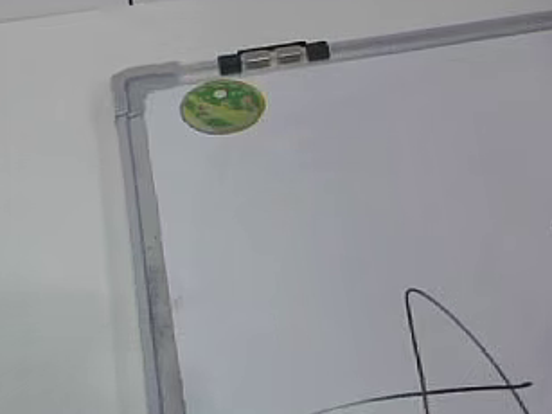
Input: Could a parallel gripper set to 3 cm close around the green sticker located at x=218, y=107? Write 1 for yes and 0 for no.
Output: 0
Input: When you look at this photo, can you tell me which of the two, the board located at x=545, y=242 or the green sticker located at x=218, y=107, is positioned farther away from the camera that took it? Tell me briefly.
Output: Probably the green sticker.
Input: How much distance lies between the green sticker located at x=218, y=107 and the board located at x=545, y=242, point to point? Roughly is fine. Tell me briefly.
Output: Roughly 22 cm.
